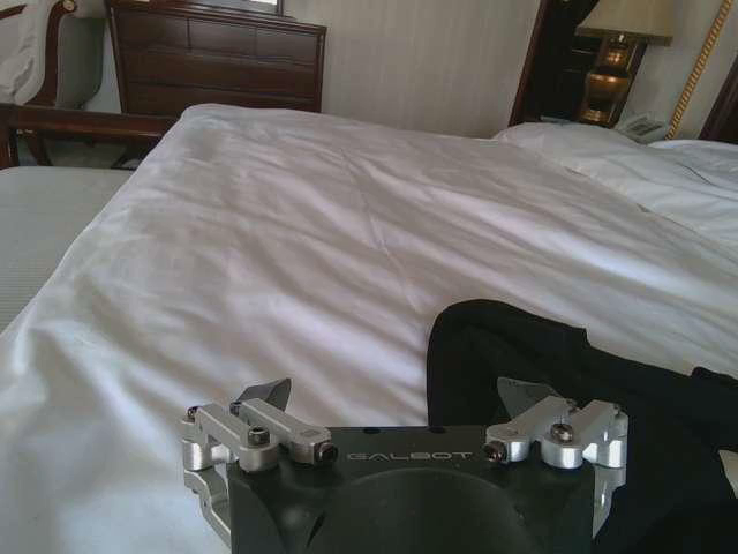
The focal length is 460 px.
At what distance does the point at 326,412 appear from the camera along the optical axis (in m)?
0.362

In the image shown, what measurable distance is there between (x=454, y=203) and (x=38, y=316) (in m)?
0.660

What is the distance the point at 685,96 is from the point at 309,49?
198.3cm

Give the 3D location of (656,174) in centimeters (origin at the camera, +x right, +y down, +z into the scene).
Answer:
(68.6, -25.9, 108.1)

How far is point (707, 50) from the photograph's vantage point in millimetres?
2004

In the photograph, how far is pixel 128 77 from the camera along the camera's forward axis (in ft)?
8.328

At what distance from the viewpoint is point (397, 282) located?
55.5 cm

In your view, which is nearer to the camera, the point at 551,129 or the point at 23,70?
the point at 551,129

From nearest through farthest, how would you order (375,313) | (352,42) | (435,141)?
(375,313), (435,141), (352,42)

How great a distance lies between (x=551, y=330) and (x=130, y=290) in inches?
17.43

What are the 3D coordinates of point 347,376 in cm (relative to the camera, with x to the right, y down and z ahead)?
(-2.0, 8.3, 40.4)

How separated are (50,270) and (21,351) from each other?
54.0cm

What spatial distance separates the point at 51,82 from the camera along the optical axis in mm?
2253

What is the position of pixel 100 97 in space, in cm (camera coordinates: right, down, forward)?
(-168.9, -116.0, 282.1)

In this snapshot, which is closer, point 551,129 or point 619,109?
point 551,129

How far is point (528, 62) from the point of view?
130.90 inches

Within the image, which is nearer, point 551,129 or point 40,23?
point 551,129

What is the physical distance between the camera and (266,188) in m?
0.810

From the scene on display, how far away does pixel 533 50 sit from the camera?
129.03 inches

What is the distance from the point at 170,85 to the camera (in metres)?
2.595

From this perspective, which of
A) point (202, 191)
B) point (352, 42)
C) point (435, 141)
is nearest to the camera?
point (202, 191)

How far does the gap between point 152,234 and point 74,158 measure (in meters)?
2.586

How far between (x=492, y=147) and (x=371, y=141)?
0.485 meters
